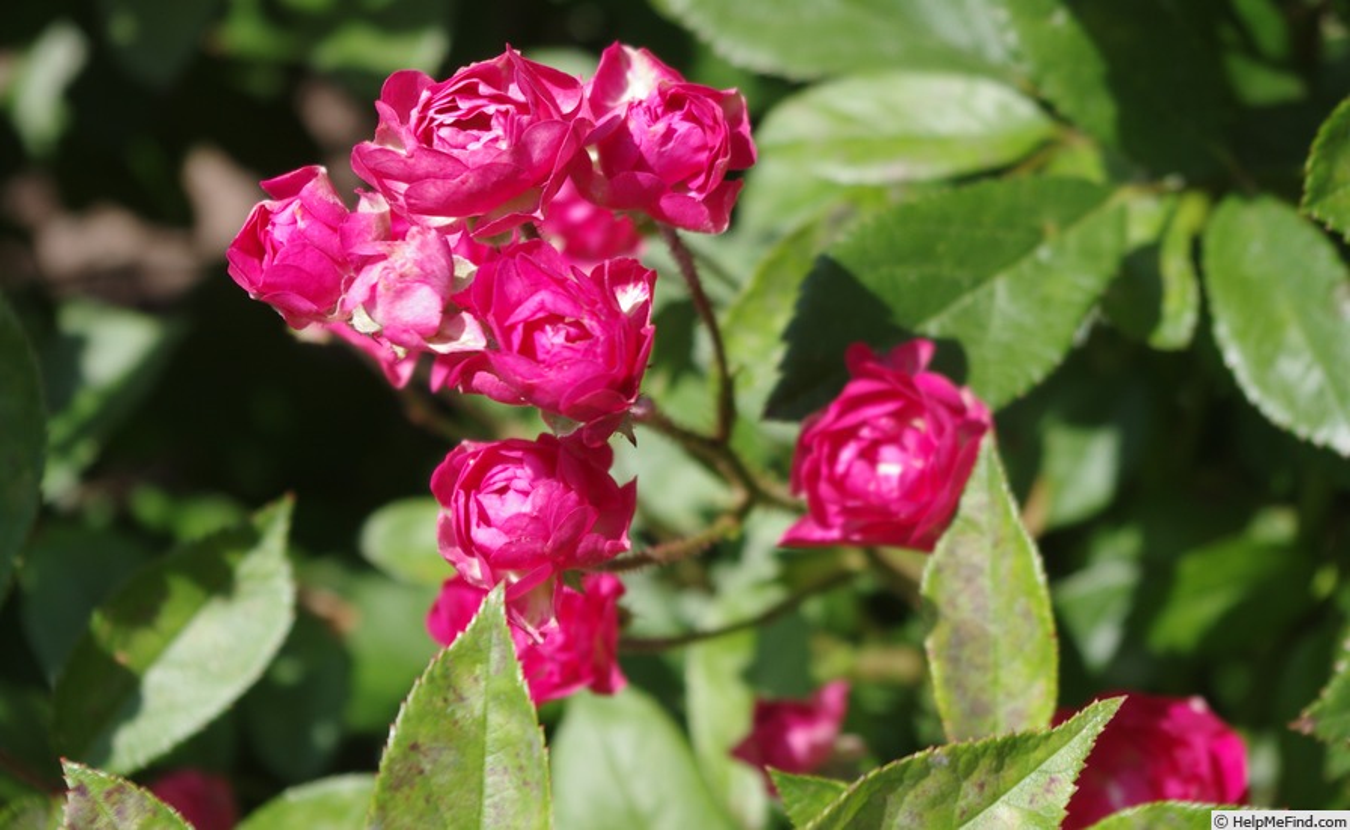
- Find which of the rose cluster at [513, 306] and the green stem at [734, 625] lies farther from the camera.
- The green stem
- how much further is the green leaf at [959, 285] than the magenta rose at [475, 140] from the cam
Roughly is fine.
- 0.05 meters
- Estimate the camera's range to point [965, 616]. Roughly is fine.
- 0.32 meters
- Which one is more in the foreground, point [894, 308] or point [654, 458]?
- Point [894, 308]
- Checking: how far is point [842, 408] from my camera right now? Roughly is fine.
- 0.33 meters
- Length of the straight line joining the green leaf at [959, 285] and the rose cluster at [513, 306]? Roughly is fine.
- 0.09 meters
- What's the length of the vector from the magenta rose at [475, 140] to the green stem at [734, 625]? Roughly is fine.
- 0.12 meters
